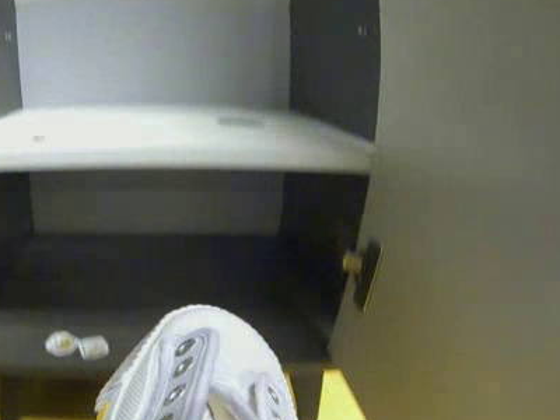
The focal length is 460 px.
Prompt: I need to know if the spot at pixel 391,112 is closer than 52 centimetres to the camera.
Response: yes

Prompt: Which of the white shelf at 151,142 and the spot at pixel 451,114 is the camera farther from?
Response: The white shelf at 151,142 is the more distant one.

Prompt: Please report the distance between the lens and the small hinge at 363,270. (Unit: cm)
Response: Roughly 36.2 centimetres.

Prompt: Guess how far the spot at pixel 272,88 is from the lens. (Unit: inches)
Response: 23.6 inches.

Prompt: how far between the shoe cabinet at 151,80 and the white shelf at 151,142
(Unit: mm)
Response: Approximately 267 millimetres.

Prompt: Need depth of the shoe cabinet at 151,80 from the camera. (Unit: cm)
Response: Close to 55.4 centimetres.

